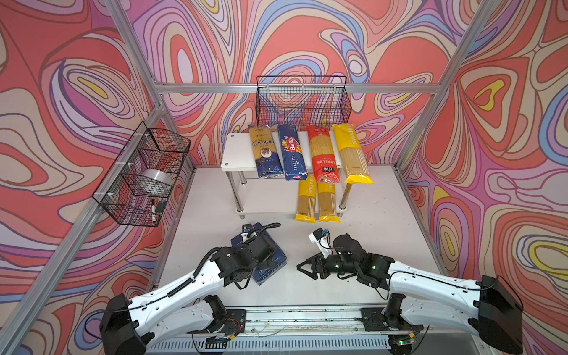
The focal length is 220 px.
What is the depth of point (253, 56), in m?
0.857
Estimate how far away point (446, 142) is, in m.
0.902
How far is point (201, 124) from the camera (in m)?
1.069
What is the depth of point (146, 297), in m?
0.435
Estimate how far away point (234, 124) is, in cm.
107.5
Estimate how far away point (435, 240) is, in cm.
98.7
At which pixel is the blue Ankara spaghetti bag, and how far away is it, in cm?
(268, 162), 72.7 cm
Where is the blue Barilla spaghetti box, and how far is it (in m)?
(295, 166), 0.697 m
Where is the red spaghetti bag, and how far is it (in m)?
(323, 152), 0.756 m
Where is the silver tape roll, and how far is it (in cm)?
(153, 177), 74.6 cm
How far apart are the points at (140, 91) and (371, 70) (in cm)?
93.1
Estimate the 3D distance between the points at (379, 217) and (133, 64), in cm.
120.5
